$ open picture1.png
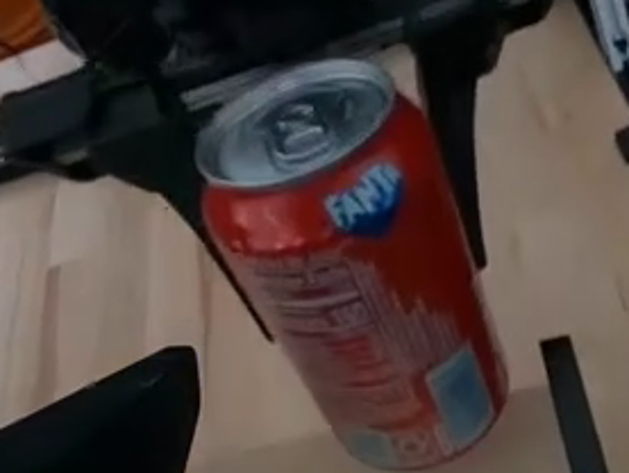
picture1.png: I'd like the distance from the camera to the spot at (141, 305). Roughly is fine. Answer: approximately 57 centimetres
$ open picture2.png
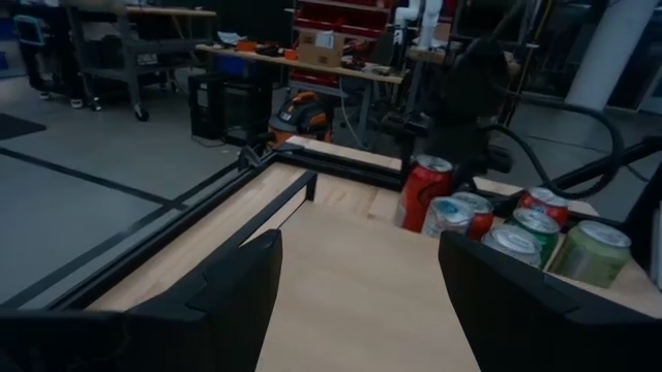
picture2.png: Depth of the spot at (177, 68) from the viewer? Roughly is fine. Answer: approximately 346 centimetres
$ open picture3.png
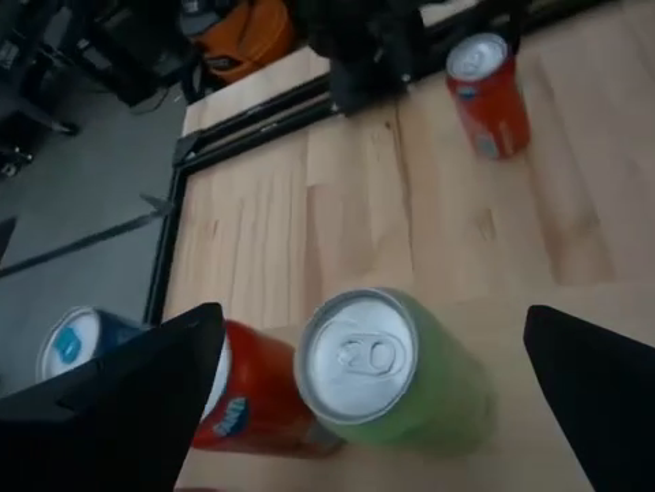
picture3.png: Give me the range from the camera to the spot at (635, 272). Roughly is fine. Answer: approximately 37 centimetres
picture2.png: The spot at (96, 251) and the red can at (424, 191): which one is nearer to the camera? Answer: the red can at (424, 191)
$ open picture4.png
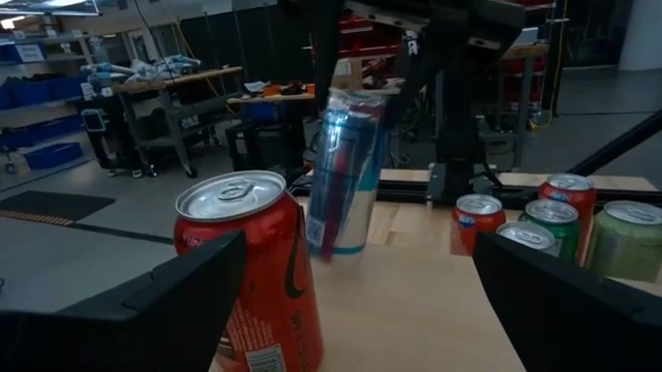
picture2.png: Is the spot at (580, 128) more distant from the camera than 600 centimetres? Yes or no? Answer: no
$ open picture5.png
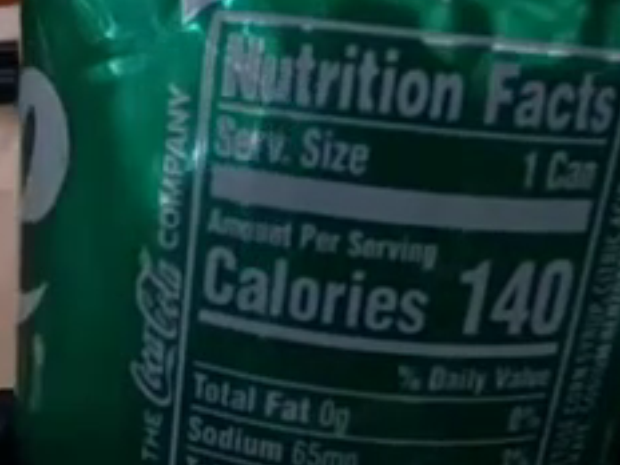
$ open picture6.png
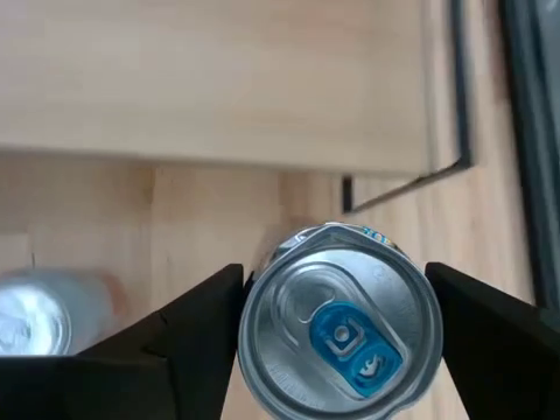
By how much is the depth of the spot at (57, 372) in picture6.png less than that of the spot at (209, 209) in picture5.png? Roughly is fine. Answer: 3 centimetres
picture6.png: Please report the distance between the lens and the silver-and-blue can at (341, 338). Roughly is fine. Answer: approximately 9 centimetres
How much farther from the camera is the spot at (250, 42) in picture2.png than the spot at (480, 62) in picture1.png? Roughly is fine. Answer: 266 centimetres
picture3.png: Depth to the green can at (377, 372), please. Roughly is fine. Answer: approximately 17 centimetres
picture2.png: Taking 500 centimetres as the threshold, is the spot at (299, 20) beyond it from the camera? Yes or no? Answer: no
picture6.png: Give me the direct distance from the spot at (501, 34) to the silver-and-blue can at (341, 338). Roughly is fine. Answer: approximately 49 centimetres
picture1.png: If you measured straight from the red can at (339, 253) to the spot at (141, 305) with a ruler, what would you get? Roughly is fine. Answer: approximately 42 centimetres
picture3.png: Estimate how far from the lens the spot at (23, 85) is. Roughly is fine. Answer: approximately 328 centimetres
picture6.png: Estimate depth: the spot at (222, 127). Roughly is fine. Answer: approximately 20 centimetres
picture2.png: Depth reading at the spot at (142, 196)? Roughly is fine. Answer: approximately 207 centimetres
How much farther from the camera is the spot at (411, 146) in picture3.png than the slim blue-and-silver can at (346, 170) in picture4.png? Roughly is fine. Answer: 31 centimetres
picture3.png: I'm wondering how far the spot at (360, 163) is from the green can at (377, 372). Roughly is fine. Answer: approximately 45 centimetres
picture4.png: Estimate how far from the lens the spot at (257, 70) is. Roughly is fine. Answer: approximately 411 centimetres
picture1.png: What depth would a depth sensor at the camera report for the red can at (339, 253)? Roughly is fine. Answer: approximately 18 centimetres
